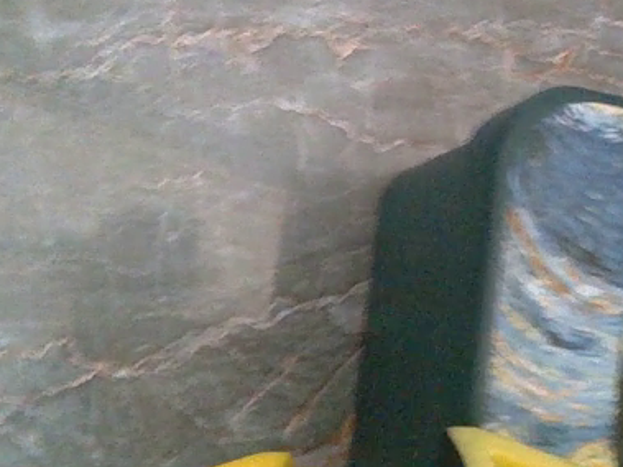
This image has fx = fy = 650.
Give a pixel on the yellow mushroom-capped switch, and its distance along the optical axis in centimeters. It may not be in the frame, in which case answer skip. skip
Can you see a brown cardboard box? no
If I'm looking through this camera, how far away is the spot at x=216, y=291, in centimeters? 15.8
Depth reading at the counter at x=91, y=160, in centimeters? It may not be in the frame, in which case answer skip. 15.2
